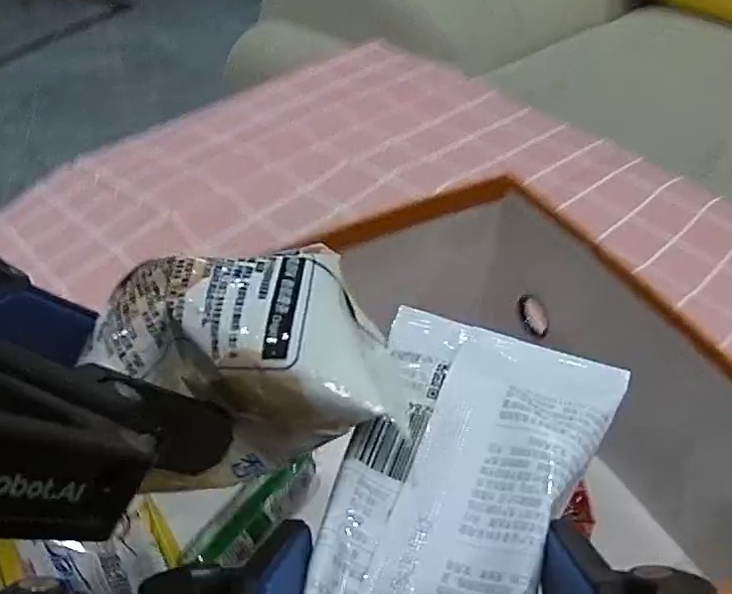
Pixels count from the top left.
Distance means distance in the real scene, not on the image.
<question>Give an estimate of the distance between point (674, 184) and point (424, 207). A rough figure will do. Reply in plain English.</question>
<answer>Straight-line distance, point (674, 184) to point (424, 207): 30 cm.</answer>
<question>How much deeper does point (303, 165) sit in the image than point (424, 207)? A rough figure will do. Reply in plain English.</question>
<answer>From the viewpoint, point (303, 165) is farther than point (424, 207) by approximately 23 cm.</answer>
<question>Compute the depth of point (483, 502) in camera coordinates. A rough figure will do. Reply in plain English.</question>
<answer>Point (483, 502) is at a depth of 13 cm.</answer>
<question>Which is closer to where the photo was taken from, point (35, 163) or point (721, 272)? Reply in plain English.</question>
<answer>Between point (35, 163) and point (721, 272), the one closer to the camera is point (721, 272).</answer>
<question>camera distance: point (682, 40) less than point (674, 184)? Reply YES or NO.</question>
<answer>NO</answer>
